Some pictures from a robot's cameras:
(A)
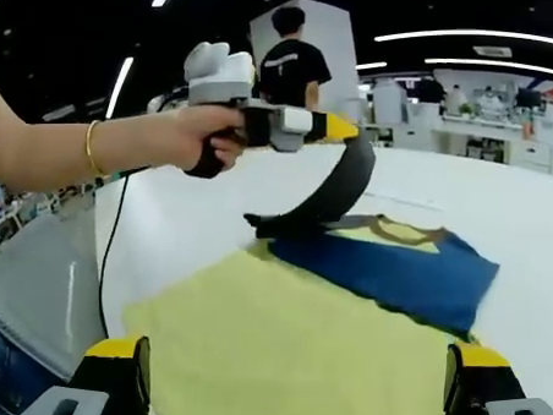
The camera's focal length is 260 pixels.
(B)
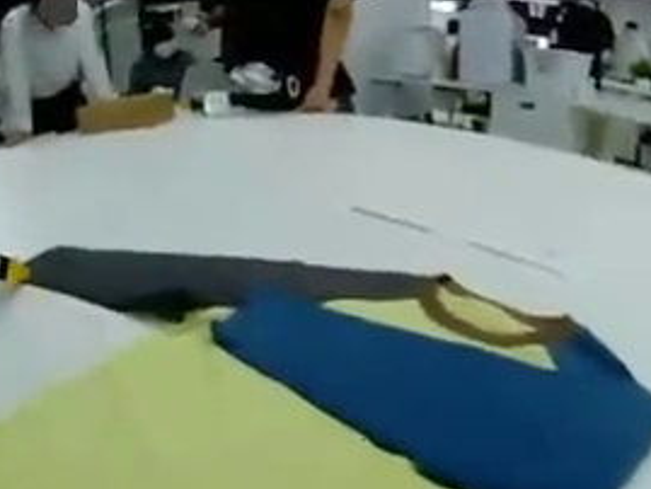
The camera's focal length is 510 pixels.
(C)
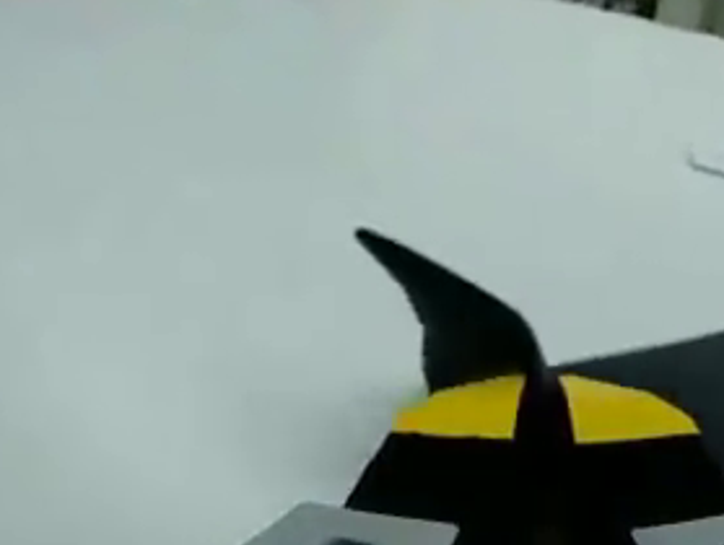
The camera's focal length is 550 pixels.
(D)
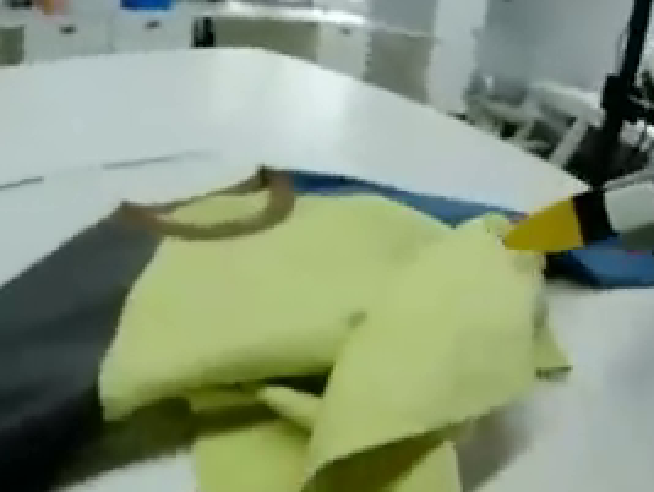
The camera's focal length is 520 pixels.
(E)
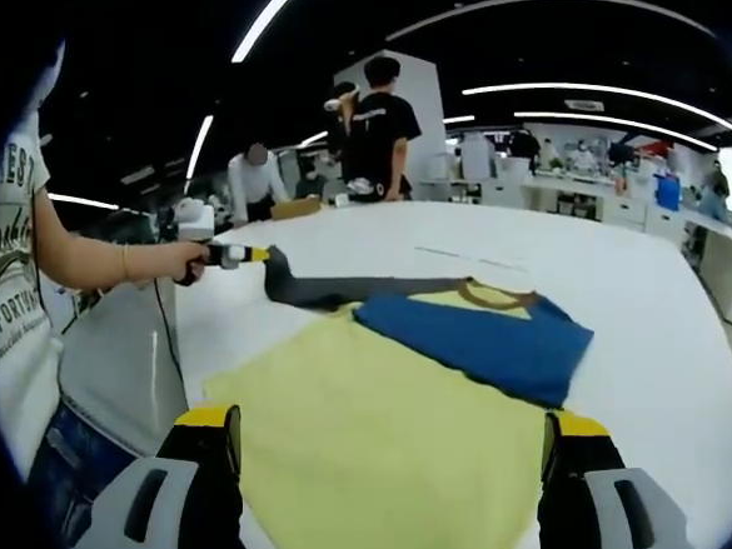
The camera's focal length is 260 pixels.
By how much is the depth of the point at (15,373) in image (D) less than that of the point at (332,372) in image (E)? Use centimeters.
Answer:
10.7 centimeters
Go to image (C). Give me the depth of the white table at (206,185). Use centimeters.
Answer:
34.9 centimeters
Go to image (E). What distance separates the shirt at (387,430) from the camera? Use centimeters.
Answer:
20.6 centimeters
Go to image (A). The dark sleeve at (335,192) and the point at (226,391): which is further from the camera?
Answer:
the dark sleeve at (335,192)
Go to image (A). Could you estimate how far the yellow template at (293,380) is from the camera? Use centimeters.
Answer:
18.5 centimeters
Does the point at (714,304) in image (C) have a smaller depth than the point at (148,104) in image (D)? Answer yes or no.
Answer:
yes
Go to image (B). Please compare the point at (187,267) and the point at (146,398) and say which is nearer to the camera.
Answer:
the point at (146,398)
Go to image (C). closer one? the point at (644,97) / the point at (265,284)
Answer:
the point at (265,284)
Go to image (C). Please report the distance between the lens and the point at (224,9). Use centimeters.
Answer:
70.1 centimeters
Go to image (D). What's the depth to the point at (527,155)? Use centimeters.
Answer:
69.9 centimeters
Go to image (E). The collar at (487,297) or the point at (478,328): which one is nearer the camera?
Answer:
the point at (478,328)
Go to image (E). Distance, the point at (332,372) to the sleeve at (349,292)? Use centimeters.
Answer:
20.0 centimeters
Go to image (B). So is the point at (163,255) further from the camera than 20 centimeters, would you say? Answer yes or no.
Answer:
yes
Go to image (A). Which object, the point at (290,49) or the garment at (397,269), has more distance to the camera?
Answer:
the point at (290,49)
